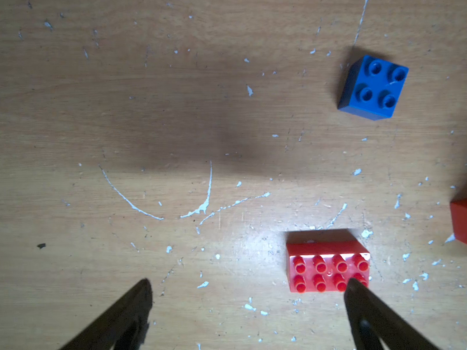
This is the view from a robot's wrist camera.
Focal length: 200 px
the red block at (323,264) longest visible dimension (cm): 6.3
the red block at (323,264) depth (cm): 15.4
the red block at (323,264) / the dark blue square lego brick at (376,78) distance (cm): 13.2
